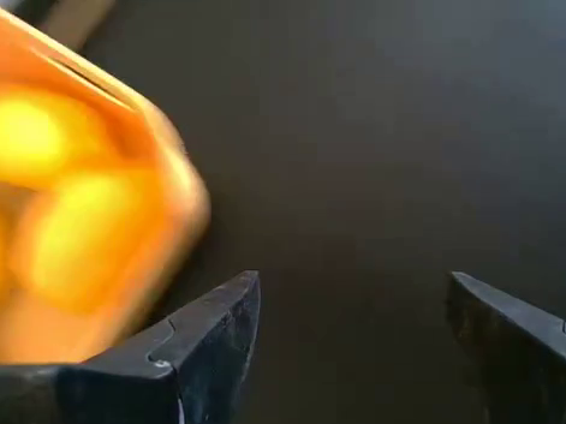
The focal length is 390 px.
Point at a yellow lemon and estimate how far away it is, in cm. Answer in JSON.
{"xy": [27, 133], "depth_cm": 17.9}
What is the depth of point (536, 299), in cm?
21.5
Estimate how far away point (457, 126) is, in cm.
22.5
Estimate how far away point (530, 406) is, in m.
0.072
